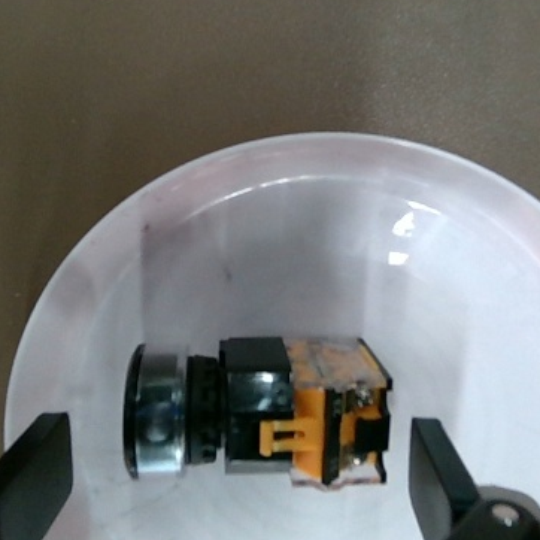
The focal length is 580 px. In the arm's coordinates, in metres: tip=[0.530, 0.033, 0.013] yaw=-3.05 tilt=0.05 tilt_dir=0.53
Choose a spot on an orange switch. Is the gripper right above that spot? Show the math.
Orange switch: pixel (258, 409)
Going straight down, the gripper lands at: (246, 431)
Gap right in the picture: about 0.005 m
Gap up in the picture: about 0.016 m
Picture right, in the arm's axes = (cos(yaw), sin(yaw)) = (cos(-3.05), sin(-3.05)) = (-0.996, -0.091)
Picture up, in the arm's axes = (-sin(yaw), cos(yaw)) = (0.091, -0.996)
Move = gap right * picture right + gap up * picture up = 0.005 * (-0.996, -0.091) + 0.016 * (0.091, -0.996) = (-0.004, -0.016) m
New position = tip + move = (0.530, 0.033) + (-0.004, -0.016) = (0.526, 0.017) m
Length of the move = sqrt((-0.004)^2 + (-0.016)^2) = 0.016 m
Lined up (within 0.02 m)? 0.016 < 0.02, so yes
